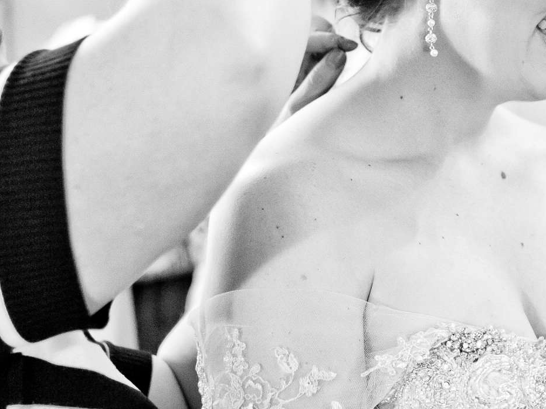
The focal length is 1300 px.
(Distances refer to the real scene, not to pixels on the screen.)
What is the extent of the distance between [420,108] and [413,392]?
335 mm

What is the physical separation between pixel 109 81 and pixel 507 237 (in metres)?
0.89

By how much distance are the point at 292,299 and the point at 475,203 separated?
0.30 metres

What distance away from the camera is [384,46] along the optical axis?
60.2 inches

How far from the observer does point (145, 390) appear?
52.6 inches

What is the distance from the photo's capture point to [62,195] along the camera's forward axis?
0.72m

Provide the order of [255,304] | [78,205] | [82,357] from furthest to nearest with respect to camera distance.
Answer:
[255,304] > [82,357] > [78,205]

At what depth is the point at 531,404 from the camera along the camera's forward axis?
1.39 m

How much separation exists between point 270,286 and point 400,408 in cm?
19

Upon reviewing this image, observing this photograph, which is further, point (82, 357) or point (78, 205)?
point (82, 357)

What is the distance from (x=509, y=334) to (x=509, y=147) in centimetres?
29

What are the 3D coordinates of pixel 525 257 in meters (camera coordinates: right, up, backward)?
(0.30, -0.06, -1.52)

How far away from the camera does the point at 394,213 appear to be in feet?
4.73

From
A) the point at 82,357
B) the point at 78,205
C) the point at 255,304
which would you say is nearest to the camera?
the point at 78,205

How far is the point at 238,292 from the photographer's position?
1.34 meters

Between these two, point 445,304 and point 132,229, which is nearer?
point 132,229

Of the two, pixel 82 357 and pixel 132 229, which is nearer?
pixel 132 229

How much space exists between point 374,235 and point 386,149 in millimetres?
118

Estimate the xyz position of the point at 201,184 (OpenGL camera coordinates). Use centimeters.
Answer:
(-4, 1, -73)

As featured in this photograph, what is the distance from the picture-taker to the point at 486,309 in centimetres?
143

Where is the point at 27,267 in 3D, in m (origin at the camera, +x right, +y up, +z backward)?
(-0.13, -0.03, -0.73)

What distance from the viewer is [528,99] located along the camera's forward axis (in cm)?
143

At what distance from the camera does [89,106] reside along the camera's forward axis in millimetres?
712
